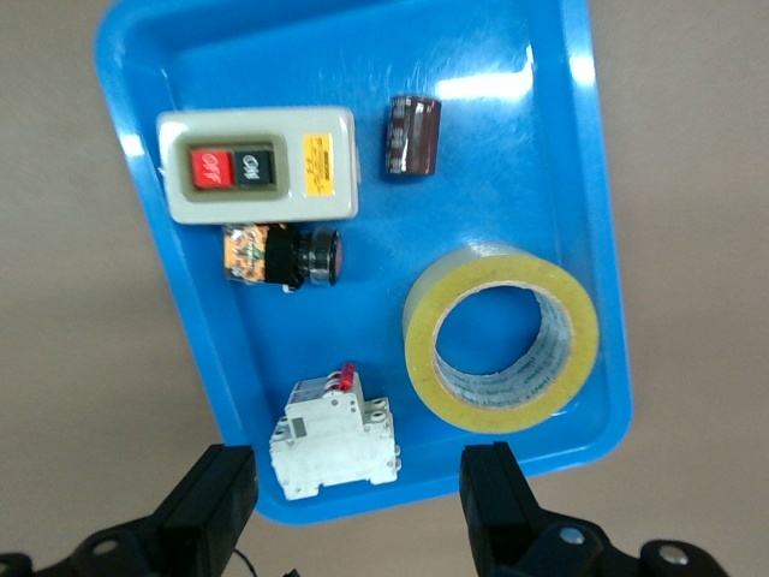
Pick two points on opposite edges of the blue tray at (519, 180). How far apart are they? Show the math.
Real span ≈ 26.2 cm
Edge pixels: (165, 267), (610, 215)
Span in the image = √((610 − 165)² + (267 − 215)²) = 448 px
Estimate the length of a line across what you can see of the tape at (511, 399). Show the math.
Real span ≈ 11.2 cm
Edge pixels: (404, 338), (597, 338)
Span in the image = 597 − 404 = 193 px
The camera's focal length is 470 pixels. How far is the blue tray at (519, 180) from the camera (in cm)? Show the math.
Distance = focal length × real span ÷ span in the image = 470 × 26.2 ÷ 448 = 27.5 cm
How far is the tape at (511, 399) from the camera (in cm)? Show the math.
Distance = focal length × real span ÷ span in the image = 470 × 11.2 ÷ 193 = 27.3 cm
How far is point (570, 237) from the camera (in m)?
0.292
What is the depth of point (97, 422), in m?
0.325
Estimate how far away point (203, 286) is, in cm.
28.0
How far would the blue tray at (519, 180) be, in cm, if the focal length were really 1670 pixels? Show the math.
Distance = focal length × real span ÷ span in the image = 1670 × 26.2 ÷ 448 = 97.7 cm
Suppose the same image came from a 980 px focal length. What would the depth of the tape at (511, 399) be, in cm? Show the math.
Distance = focal length × real span ÷ span in the image = 980 × 11.2 ÷ 193 = 56.9 cm
